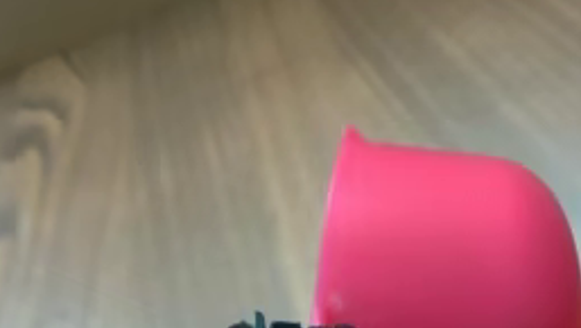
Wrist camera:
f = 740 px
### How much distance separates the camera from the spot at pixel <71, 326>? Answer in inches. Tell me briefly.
Depth: 21.2 inches.

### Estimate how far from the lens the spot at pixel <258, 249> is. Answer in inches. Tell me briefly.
Looks like 20.5 inches.

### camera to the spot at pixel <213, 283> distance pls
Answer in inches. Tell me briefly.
20.3 inches from the camera.

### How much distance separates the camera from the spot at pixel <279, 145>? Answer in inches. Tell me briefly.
Somewhere near 23.7 inches.

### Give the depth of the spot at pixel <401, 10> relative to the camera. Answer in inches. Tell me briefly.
I'd estimate 26.9 inches.

